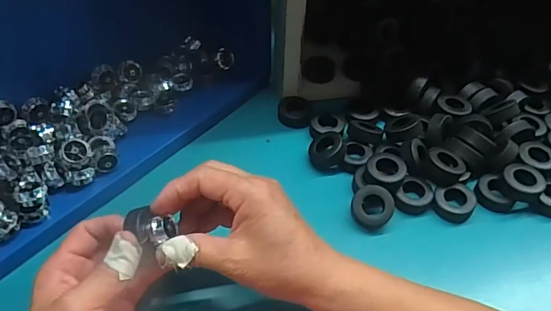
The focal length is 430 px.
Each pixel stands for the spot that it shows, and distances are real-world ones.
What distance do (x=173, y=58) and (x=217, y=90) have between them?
66 millimetres

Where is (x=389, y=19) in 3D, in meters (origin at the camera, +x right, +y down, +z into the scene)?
(0.143, -0.170, 0.537)

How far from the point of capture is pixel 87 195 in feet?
1.29

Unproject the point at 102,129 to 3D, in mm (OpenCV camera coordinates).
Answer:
(-167, -25, 413)

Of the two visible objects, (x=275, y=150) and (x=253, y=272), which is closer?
(x=253, y=272)

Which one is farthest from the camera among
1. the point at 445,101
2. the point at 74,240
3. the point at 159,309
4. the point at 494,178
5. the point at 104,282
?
the point at 445,101

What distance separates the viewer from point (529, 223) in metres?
0.41

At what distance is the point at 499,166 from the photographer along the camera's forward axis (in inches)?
17.16

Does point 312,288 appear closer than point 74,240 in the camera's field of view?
Yes

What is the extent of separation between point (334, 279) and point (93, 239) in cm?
17.7

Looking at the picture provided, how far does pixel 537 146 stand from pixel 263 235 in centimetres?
32.7

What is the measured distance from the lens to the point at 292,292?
0.915ft

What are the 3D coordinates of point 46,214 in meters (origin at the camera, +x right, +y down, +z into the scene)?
(-0.198, 0.051, 0.371)

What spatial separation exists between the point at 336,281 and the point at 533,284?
0.20 meters

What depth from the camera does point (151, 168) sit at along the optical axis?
0.43m

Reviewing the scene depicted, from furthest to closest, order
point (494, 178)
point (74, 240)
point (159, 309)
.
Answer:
point (494, 178)
point (159, 309)
point (74, 240)

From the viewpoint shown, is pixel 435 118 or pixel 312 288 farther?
pixel 435 118

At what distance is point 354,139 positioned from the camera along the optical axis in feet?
1.53

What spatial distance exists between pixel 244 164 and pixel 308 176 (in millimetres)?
68

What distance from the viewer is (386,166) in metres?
0.42

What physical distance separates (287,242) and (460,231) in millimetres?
217

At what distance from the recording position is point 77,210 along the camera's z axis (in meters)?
0.39

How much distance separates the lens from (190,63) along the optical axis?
1.689ft
